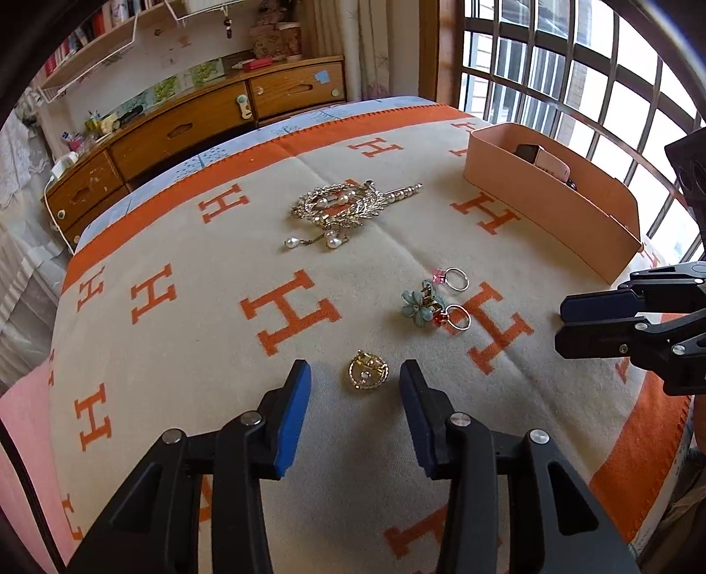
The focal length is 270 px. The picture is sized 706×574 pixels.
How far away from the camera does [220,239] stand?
19.6 centimetres

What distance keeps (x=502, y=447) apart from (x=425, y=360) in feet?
0.219

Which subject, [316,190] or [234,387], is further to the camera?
[316,190]

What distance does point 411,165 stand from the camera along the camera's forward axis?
240 mm

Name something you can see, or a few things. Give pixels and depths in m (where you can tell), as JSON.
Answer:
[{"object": "barred window", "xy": [574, 66]}, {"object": "blue flower clip", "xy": [417, 303], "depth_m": 0.139}, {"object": "small round gold brooch", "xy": [367, 375], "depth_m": 0.127}]

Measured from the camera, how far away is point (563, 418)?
10.2cm

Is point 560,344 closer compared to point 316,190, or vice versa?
point 560,344

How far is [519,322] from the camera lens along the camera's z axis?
0.452ft

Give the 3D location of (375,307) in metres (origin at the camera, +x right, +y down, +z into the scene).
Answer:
(0.013, 0.004, 0.151)

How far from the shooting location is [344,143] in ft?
0.915

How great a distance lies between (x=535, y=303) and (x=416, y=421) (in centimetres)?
11.8

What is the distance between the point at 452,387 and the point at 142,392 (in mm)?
181

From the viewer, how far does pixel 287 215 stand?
0.668 ft

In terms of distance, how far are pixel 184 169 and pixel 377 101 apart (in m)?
0.355

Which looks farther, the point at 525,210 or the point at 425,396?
the point at 525,210

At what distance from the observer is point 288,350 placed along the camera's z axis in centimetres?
14.0

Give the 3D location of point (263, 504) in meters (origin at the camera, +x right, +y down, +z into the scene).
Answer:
(-0.040, 0.094, 0.094)

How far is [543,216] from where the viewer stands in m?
0.177
